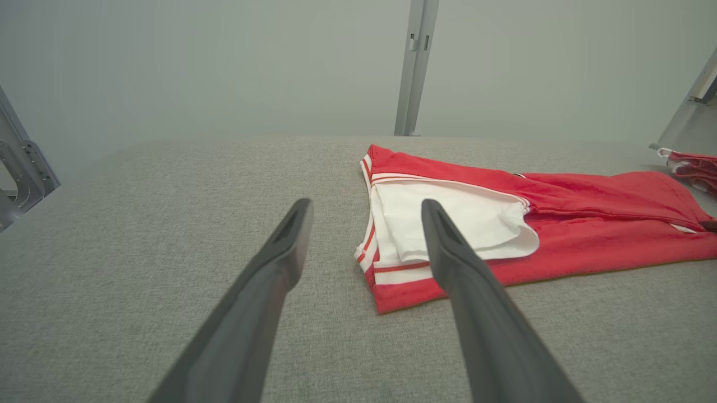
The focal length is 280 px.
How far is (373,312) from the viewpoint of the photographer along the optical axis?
0.20 m

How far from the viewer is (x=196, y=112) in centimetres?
70.2

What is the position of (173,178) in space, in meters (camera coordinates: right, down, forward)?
(-0.225, -0.017, 0.326)

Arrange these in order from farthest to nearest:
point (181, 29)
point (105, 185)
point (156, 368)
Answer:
point (181, 29), point (105, 185), point (156, 368)

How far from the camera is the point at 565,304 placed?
214 millimetres

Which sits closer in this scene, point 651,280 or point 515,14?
point 651,280

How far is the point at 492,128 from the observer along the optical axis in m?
0.86

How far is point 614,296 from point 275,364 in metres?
0.28

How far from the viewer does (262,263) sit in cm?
7.5

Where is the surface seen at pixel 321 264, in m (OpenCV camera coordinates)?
(-0.032, 0.060, 0.229)

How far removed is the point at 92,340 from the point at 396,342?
0.20 metres

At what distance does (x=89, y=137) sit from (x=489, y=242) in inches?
38.18

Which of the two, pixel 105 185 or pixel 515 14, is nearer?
pixel 105 185

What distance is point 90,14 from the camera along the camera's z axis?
550 millimetres

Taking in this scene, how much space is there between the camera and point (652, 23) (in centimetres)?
72.9

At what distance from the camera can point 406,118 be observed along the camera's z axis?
802 mm

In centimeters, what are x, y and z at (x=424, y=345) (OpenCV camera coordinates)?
(4.5, 10.5, 18.5)

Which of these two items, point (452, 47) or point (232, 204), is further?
point (452, 47)

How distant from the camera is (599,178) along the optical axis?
353mm

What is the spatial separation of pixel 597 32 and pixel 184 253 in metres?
1.09

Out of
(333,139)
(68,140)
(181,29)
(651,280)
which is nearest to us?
(651,280)

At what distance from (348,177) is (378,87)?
48.2 cm

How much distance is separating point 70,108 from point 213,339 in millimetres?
945
